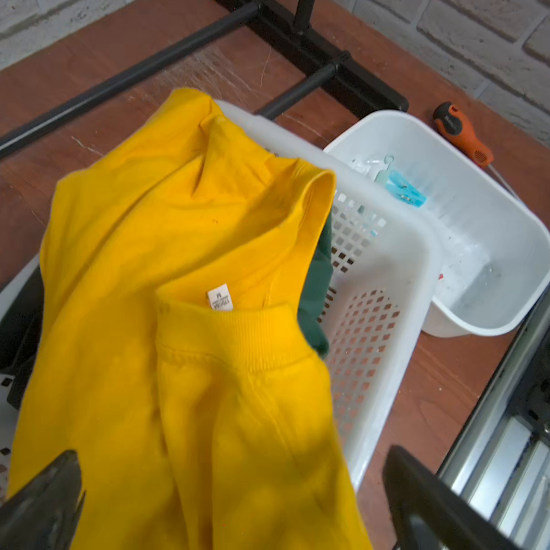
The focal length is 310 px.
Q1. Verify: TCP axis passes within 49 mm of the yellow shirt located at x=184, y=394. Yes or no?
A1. Yes

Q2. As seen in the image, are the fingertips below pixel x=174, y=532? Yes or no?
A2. No

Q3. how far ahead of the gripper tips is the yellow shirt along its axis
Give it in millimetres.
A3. 41 mm

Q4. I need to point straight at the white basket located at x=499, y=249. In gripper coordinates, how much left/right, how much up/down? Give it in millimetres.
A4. Right 313 mm; down 42 mm

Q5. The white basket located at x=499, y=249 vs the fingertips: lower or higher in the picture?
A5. Higher

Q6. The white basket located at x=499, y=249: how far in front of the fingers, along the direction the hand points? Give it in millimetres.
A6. 279 mm

